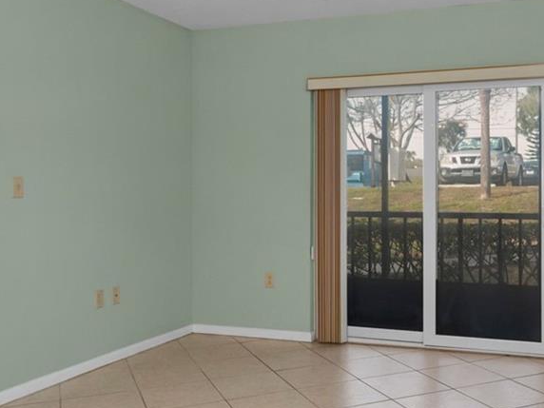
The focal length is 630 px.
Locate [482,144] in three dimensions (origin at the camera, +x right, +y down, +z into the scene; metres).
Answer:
(1.50, -0.42, 4.25)

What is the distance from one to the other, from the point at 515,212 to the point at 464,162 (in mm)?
504

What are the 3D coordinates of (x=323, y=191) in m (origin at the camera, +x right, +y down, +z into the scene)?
(0.42, -0.09, 4.69)

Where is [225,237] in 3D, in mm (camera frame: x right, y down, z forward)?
(-327, 265, 5046)

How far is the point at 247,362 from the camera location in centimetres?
420

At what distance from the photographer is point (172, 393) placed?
3.60 metres

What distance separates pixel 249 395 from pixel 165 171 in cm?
197

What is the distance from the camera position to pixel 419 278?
4.54 meters

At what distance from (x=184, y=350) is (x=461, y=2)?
10.3 ft

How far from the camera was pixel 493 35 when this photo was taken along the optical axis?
4142 mm

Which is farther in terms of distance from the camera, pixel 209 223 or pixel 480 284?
pixel 209 223

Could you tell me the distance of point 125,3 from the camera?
440cm

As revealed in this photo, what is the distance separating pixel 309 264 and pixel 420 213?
0.93 metres

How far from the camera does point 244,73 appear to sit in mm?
4964

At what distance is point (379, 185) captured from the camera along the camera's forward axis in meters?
4.64

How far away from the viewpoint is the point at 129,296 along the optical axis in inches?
176

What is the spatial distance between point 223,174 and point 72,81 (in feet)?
4.76

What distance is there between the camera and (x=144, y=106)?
4.59 meters

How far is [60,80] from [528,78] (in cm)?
294
